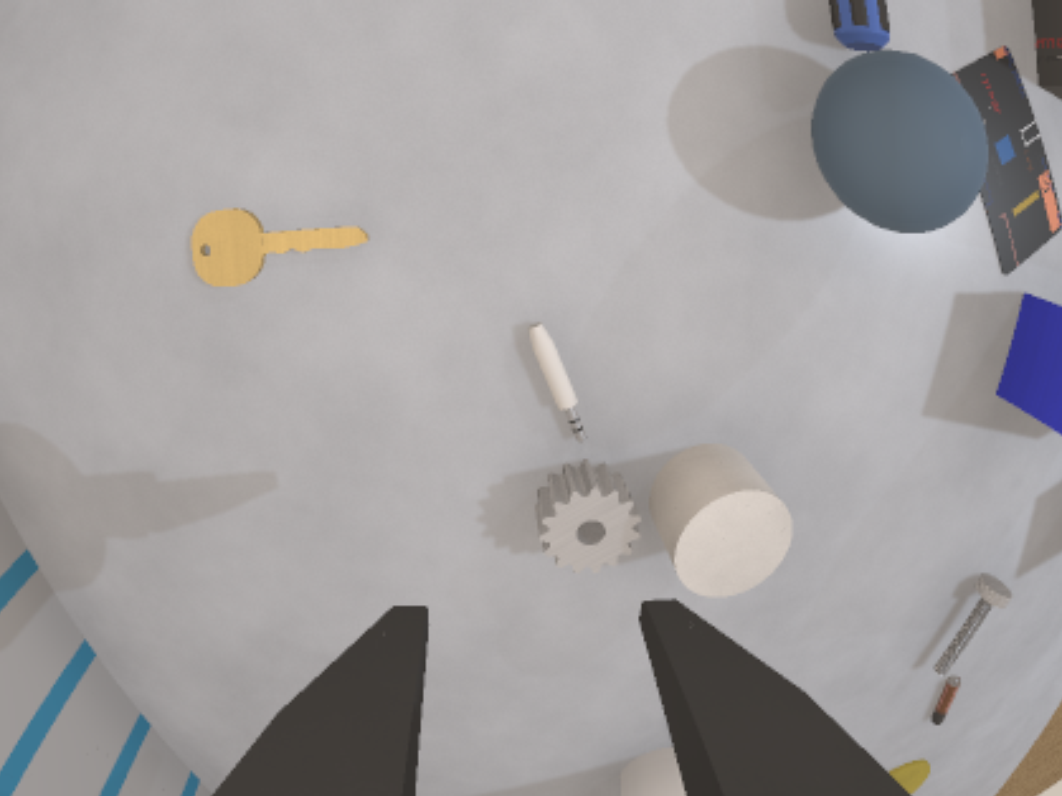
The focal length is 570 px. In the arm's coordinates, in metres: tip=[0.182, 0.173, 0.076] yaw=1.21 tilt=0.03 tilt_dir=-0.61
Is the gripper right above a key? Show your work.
Key: pixel (249, 244)
Going straight down, the gripper lands at: (513, 417)
Gap right in the image ≈ -0.083 m
Gap up in the image ≈ 0.061 m
Image right, in the arm's axes = (cos(yaw), sin(yaw)) = (cos(1.21), sin(1.21)) = (0.353, 0.936)
Image up, in the arm's axes = (-sin(yaw), cos(yaw)) = (-0.936, 0.353)
Move = gap right * image right + gap up * image up = -0.083 * (0.353, 0.936) + 0.061 * (-0.936, 0.353) = (-0.086, -0.056) m
Goal = tip + move = (0.182, 0.173) + (-0.086, -0.056) = (0.096, 0.117) m
Distance to move = sqrt((-0.086)^2 + (-0.056)^2) = 0.103 m
Lined up (within 0.02 m)? 0.103 >= 0.02, so no
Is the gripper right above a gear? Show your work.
Gear: pixel (581, 508)
Going straight down, the gripper lands at: (513, 417)
Gap right in the image ≈ 0.022 m
Gap up in the image ≈ -0.024 m
Image right, in the arm's axes = (cos(yaw), sin(yaw)) = (cos(1.21), sin(1.21)) = (0.353, 0.936)
Image up, in the arm's axes = (-sin(yaw), cos(yaw)) = (-0.936, 0.353)
Move = gap right * image right + gap up * image up = 0.022 * (0.353, 0.936) + (-0.024) * (-0.936, 0.353) = (0.030, 0.012) m
Goal = tip + move = (0.182, 0.173) + (0.030, 0.012) = (0.212, 0.185) m
Distance to move = sqrt(0.030^2 + 0.012^2) = 0.032 m
Lined up (within 0.02 m)? 0.032 >= 0.02, so no
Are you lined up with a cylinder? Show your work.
Cylinder: pixel (718, 520)
Going straight down, the gripper lands at: (513, 417)
Gap right in the image ≈ 0.063 m
Gap up in the image ≈ -0.021 m
Image right, in the arm's axes = (cos(yaw), sin(yaw)) = (cos(1.21), sin(1.21)) = (0.353, 0.936)
Image up, in the arm's axes = (-sin(yaw), cos(yaw)) = (-0.936, 0.353)
Move = gap right * image right + gap up * image up = 0.063 * (0.353, 0.936) + (-0.021) * (-0.936, 0.353) = (0.042, 0.052) m
Goal = tip + move = (0.182, 0.173) + (0.042, 0.052) = (0.224, 0.225) m
Distance to move = sqrt(0.042^2 + 0.052^2) = 0.067 m
Lined up (within 0.02 m)? 0.067 >= 0.02, so no
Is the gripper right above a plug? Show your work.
Plug: pixel (556, 376)
Going straight down, the gripper lands at: (513, 417)
Gap right in the image ≈ 0.013 m
Gap up in the image ≈ 0.017 m
Image right, in the arm's axes = (cos(yaw), sin(yaw)) = (cos(1.21), sin(1.21)) = (0.353, 0.936)
Image up, in the arm's axes = (-sin(yaw), cos(yaw)) = (-0.936, 0.353)
Move = gap right * image right + gap up * image up = 0.013 * (0.353, 0.936) + 0.017 * (-0.936, 0.353) = (-0.011, 0.018) m
Goal = tip + move = (0.182, 0.173) + (-0.011, 0.018) = (0.171, 0.191) m
Distance to move = sqrt((-0.011)^2 + 0.018^2) = 0.021 m
Lined up (within 0.02 m)? 0.021 >= 0.02, so no
